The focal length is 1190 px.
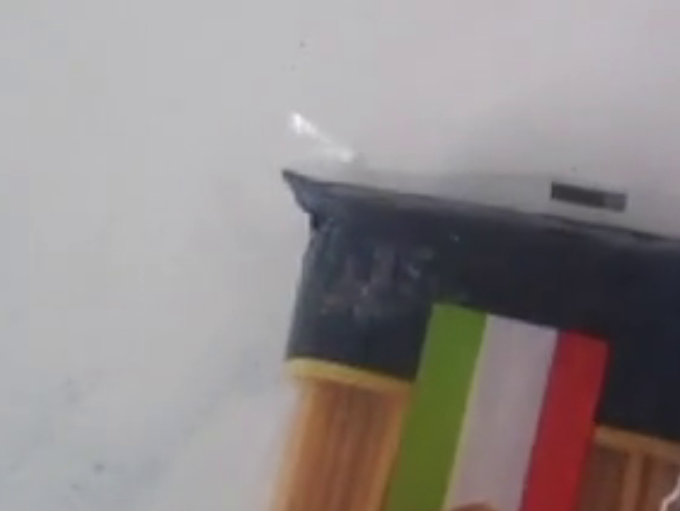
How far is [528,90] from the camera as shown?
235mm

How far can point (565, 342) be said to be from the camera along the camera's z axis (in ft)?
0.617

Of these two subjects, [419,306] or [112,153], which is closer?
[419,306]

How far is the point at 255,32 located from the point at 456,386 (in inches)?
4.02

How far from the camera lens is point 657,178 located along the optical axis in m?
0.221

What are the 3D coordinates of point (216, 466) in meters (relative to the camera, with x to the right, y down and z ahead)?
(-0.023, 0.040, 0.228)

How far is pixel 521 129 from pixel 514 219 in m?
0.033

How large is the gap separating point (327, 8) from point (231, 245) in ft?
0.178

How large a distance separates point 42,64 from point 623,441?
0.507 feet

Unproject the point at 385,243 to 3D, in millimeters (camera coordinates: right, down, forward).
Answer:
(8, -2, 203)

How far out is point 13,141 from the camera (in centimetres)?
26.5

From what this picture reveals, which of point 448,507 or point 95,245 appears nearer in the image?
point 448,507

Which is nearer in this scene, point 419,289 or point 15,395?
point 419,289

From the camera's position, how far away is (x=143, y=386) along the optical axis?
238mm

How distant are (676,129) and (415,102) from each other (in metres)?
0.052

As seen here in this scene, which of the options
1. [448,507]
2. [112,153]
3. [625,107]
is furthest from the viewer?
[112,153]

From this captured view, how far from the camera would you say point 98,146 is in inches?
10.18

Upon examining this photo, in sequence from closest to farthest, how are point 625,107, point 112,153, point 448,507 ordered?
1. point 448,507
2. point 625,107
3. point 112,153

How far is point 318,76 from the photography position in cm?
24.9

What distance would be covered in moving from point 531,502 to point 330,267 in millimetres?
52

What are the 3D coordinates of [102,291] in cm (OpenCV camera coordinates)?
(-4.7, 0.7, 24.7)

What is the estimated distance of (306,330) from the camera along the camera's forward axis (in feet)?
0.657

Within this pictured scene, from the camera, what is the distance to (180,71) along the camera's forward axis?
0.259 m
